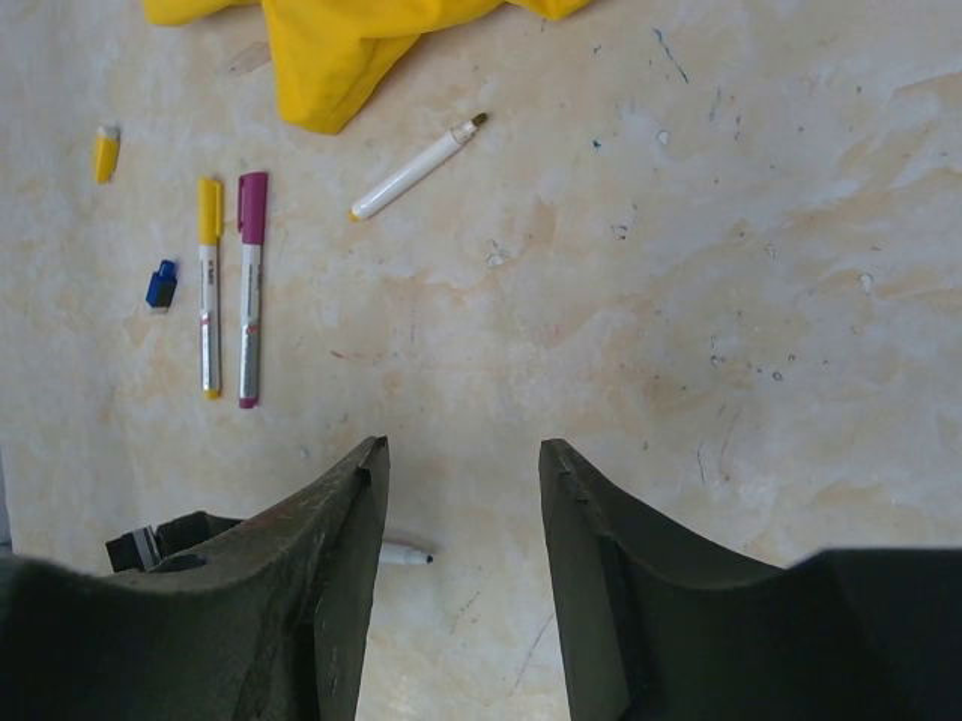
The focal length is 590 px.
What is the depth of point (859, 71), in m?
0.18
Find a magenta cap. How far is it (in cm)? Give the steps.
Location: (251, 184)
Edges: (252, 173), (252, 244)
Apparent span = 244 − 173 = 71 px
True span ≈ 3.9 cm
Distance = focal length × true span ÷ apparent span = 590 × 3.9 ÷ 71 = 32.4 cm
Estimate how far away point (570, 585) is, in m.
0.10
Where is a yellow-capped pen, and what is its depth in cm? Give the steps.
Location: (208, 188)
Edges: (209, 179), (209, 398)
Apparent span = 398 − 179 = 219 px
True span ≈ 13.8 cm
Distance = focal length × true span ÷ apparent span = 590 × 13.8 ÷ 219 = 37.2 cm
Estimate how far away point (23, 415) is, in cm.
58.9
